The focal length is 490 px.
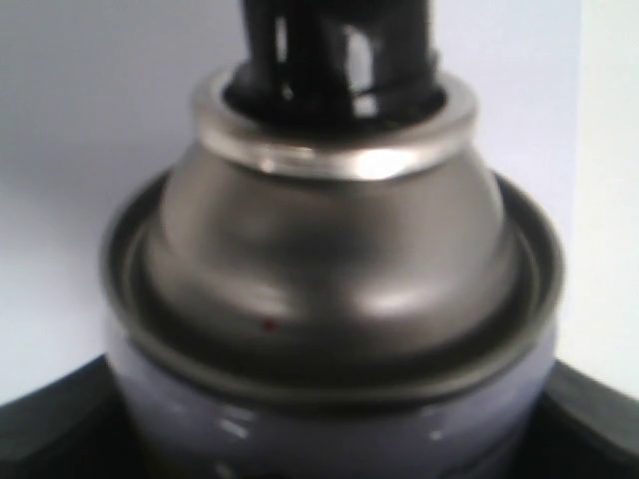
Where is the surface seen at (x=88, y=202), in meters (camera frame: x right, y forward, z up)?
(-0.063, 0.136, 0.005)

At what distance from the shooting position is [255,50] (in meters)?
0.144

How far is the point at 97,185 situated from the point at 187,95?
0.035 meters

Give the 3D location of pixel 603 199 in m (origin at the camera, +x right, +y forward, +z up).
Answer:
(0.118, 0.206, 0.008)

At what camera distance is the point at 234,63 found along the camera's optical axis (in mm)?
143

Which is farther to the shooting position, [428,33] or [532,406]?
[428,33]

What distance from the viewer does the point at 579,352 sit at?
0.220 meters

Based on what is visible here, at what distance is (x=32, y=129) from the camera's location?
0.420 feet

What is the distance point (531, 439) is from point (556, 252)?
138mm

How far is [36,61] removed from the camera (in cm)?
12.5

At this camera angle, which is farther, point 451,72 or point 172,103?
point 451,72

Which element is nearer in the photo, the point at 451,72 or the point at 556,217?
the point at 451,72

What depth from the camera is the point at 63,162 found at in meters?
0.132

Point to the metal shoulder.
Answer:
[329,269]

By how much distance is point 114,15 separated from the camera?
12.9 centimetres

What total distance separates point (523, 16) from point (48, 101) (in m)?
0.154

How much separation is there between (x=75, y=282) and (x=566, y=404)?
12.4cm

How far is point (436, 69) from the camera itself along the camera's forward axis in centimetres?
16.5
